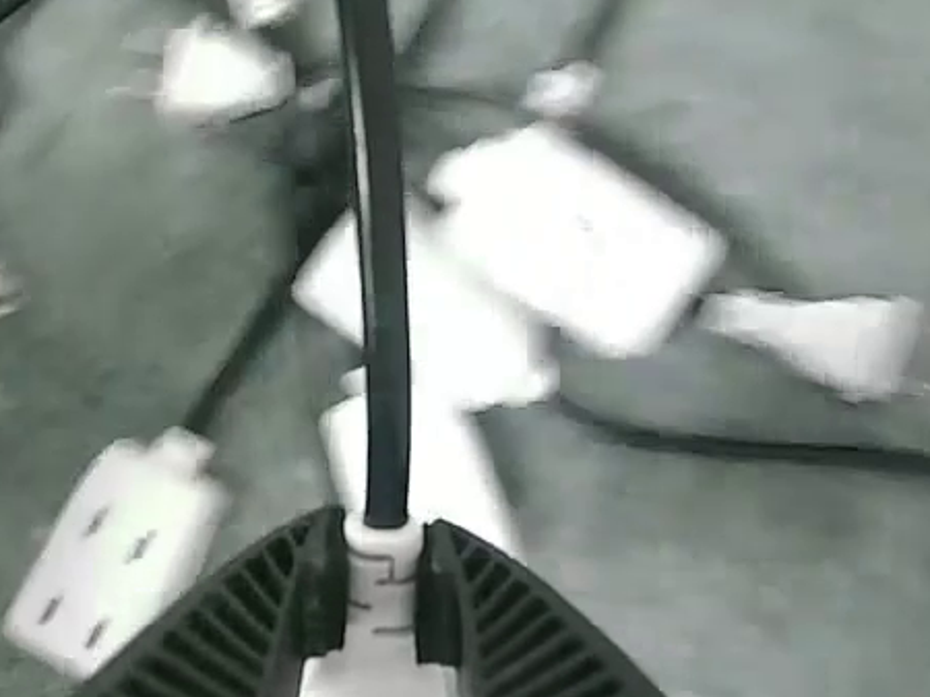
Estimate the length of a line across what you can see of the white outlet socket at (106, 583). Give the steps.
Physical size: about 5.8 cm
Edge pixels: (58, 668), (192, 435)
Apparent size = sqrt((192 - 58)^2 + (668 - 435)^2) = 269 px
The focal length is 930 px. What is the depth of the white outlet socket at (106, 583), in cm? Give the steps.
Depth = focal length * physical size / apparent size = 930 * 5.8 / 269 = 20.1 cm
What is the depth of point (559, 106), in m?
0.219
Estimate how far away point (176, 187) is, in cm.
23.5
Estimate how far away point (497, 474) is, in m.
0.224
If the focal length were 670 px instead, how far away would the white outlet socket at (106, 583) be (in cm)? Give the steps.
Depth = focal length * physical size / apparent size = 670 * 5.8 / 269 = 14.4 cm
